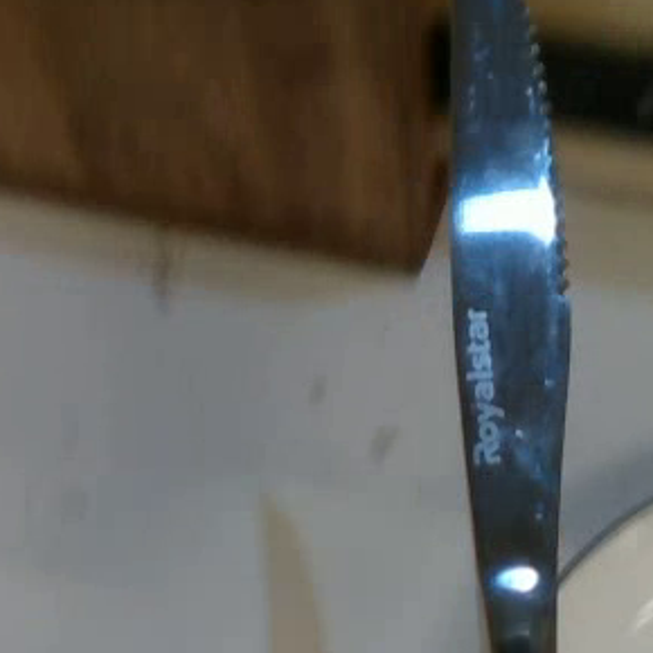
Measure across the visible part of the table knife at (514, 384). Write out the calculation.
Real size ≈ 1.3 cm
Edges: (461, 387), (566, 382)
Apparent size = √((566 − 461)² + (387 − 382)²) = 105 px
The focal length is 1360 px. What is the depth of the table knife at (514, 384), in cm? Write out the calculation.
Distance from the camera = focal length × real size ÷ apparent size = 1360 × 1.3 ÷ 105 = 16.8 cm
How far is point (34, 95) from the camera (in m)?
0.400
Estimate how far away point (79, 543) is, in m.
0.411
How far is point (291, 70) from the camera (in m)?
0.353
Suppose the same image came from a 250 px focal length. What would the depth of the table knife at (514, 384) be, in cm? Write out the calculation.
Distance from the camera = focal length × real size ÷ apparent size = 250 × 1.3 ÷ 105 = 3.1 cm
